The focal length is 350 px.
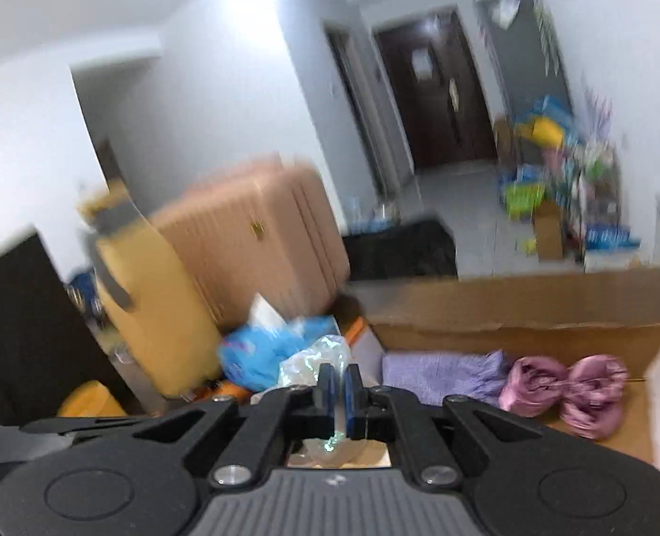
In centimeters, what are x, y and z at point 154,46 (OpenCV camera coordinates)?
(-179.4, -228.7, 273.8)

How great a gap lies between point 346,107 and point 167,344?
3194 mm

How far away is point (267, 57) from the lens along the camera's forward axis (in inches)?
96.32

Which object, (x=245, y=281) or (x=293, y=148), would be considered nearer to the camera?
(x=245, y=281)

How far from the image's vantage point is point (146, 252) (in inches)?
17.08

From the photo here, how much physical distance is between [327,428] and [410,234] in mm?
1055

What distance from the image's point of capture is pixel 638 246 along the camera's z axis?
1.131 metres

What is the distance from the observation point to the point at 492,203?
2.902 m

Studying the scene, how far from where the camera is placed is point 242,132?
288.6cm

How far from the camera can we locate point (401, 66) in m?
4.007

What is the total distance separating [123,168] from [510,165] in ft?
15.530

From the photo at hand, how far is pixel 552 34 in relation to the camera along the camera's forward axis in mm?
1815

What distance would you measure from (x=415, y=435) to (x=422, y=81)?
4792 millimetres

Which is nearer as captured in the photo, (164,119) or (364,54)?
(164,119)

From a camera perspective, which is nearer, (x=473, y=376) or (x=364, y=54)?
(x=473, y=376)

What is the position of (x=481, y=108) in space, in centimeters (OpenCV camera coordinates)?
(189.0, -205.5, 383.9)

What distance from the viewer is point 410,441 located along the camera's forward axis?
2.69 inches

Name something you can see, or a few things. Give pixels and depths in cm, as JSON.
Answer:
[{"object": "tan suitcase", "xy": [252, 242], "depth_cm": 48.3}, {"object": "folded lilac cloth", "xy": [441, 376], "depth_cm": 30.9}]
